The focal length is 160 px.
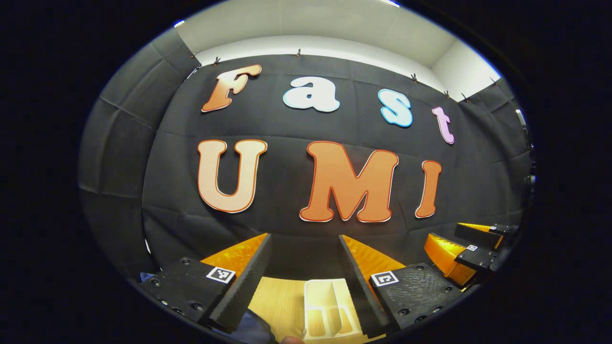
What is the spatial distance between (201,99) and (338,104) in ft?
2.068

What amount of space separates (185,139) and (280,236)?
1.995 ft

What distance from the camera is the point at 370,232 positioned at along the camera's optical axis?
50.1 cm

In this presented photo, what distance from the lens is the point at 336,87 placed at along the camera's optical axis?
502mm

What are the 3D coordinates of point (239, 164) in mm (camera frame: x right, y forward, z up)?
(-229, 493, 40)

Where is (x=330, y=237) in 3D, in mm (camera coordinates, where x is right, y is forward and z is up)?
(87, 500, -258)

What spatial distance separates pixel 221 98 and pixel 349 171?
621mm

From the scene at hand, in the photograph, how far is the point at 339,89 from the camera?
50.1 cm

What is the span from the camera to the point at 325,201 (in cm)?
48.4

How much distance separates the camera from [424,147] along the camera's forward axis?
0.482 meters

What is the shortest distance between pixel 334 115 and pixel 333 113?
0.012 m

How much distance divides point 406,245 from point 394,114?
0.647 m

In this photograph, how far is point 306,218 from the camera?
48.9cm

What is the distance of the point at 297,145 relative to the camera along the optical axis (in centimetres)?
48.8

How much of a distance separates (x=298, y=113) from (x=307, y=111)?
3.1cm

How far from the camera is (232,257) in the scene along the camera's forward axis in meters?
0.087

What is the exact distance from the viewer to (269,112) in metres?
0.497

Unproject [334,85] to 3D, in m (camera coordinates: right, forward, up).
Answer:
(0.116, 0.502, 0.402)
